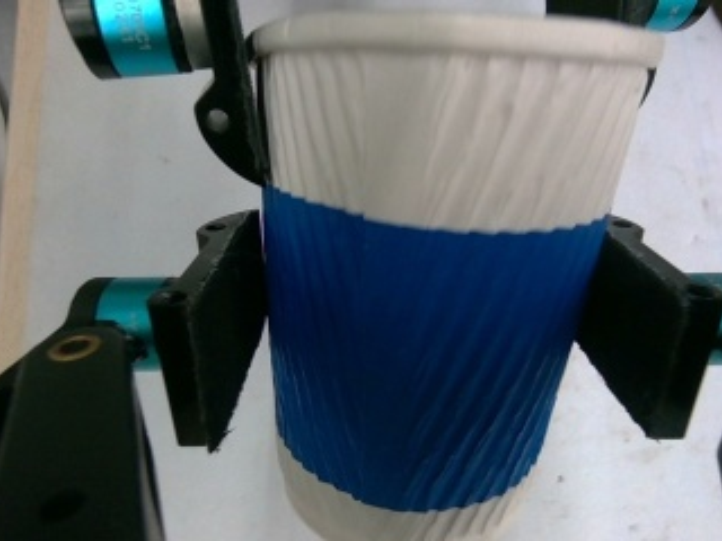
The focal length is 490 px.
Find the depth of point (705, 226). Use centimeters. roughly 23.2 centimeters
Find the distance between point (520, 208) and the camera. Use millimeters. roughly 65 millimeters
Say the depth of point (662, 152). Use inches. roughly 9.2 inches
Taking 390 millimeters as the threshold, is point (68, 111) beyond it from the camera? nope
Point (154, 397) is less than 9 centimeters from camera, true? nope
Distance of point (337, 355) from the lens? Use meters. roughly 0.076 meters
